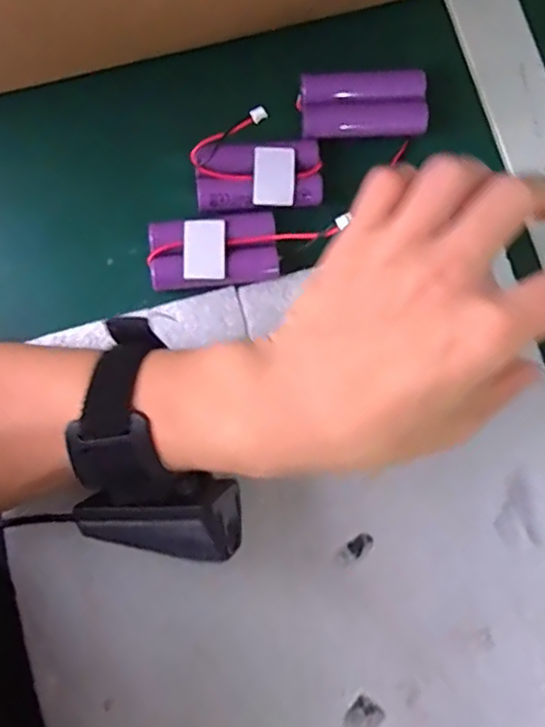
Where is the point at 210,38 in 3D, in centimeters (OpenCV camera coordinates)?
(-3.3, -17.6, 30.8)

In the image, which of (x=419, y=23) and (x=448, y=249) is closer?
(x=448, y=249)

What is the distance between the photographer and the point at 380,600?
0.334m

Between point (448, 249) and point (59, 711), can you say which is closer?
point (448, 249)

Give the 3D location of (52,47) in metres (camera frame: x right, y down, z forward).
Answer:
(-0.107, -0.154, 0.271)

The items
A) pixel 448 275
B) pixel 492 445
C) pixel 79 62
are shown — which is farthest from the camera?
pixel 492 445

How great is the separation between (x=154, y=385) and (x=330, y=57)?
0.218 m

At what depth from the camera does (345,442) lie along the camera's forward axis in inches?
8.95

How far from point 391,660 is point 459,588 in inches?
1.87

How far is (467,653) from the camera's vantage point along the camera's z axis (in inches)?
13.22

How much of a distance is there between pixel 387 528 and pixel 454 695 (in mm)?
79

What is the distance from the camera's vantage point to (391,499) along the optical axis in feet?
1.093

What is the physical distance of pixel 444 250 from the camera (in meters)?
0.227

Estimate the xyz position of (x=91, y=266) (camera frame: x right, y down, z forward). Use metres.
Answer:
(-0.097, -0.052, 0.319)

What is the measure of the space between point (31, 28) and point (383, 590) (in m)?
0.315

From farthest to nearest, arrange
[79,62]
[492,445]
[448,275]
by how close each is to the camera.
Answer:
1. [492,445]
2. [79,62]
3. [448,275]

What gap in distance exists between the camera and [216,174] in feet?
1.011

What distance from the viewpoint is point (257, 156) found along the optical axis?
30.9 centimetres

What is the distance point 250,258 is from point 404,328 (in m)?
0.118

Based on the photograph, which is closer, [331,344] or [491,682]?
[331,344]

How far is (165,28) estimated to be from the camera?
0.277 m

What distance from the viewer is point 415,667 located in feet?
1.097

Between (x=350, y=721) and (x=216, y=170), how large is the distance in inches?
10.80
